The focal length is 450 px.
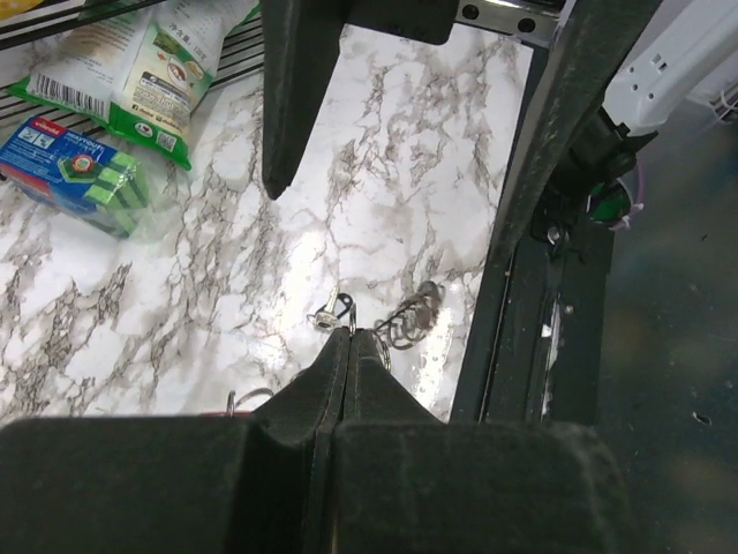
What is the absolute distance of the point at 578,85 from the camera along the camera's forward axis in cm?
10.8

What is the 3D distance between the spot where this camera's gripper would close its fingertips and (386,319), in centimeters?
36.0

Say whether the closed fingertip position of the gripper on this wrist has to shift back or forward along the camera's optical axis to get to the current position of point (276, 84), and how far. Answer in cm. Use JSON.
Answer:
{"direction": "back", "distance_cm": 2.7}

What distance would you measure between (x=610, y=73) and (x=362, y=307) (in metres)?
0.415

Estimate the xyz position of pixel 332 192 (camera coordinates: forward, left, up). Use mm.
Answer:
(557, 49, 111)

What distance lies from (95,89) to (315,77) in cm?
43.7

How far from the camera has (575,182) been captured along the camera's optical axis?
573 mm

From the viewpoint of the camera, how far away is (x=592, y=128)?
50.3 centimetres

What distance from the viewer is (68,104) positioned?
1.534 ft

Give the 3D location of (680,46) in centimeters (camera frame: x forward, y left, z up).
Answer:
(40.7, -28.1, 21.4)

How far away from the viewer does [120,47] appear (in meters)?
0.456

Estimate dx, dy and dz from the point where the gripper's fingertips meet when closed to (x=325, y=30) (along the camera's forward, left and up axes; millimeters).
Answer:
(-13, 8, 95)

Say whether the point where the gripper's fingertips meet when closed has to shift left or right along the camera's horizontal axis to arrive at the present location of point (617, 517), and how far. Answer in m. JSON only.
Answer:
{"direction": "right", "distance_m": 0.022}

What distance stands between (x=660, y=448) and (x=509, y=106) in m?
0.489

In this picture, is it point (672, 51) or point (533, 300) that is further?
point (533, 300)

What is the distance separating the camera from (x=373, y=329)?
1.644 feet

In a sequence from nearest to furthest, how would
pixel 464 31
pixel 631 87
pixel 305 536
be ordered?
pixel 305 536
pixel 631 87
pixel 464 31

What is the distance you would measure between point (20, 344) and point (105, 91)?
26.6 centimetres

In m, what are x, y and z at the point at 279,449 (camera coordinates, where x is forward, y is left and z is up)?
(0.042, 0.009, -0.015)

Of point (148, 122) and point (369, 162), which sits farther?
point (369, 162)

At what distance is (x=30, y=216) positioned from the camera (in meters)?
0.481

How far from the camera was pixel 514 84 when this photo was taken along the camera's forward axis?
68.2 centimetres

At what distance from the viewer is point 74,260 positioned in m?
0.471

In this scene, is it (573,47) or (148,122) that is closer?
(573,47)

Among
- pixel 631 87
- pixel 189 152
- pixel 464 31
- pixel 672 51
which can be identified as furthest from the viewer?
pixel 464 31

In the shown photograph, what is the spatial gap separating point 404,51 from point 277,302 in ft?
1.420

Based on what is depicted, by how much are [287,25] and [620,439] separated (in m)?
0.547
